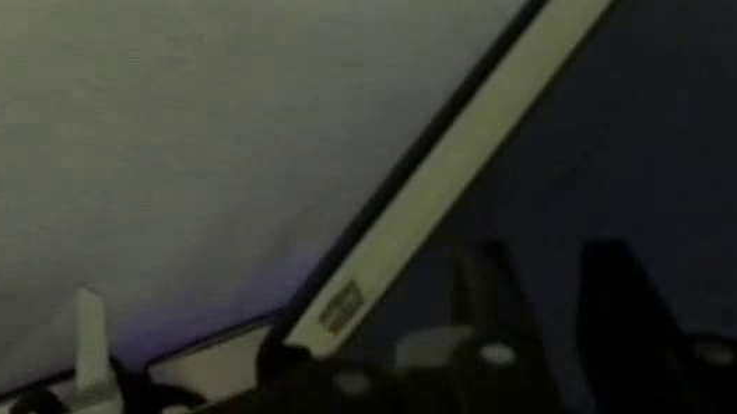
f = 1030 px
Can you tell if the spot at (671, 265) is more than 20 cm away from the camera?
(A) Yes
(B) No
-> A
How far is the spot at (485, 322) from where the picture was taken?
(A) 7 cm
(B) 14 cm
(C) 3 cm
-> B
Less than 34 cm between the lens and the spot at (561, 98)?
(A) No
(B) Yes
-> B
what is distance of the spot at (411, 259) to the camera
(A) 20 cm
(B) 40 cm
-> A
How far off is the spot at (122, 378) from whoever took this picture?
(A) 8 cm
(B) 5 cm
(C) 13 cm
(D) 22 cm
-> D
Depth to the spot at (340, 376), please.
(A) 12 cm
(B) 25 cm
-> A
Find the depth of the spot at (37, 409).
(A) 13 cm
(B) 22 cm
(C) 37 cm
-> B
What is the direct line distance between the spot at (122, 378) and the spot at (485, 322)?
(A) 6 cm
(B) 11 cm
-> B
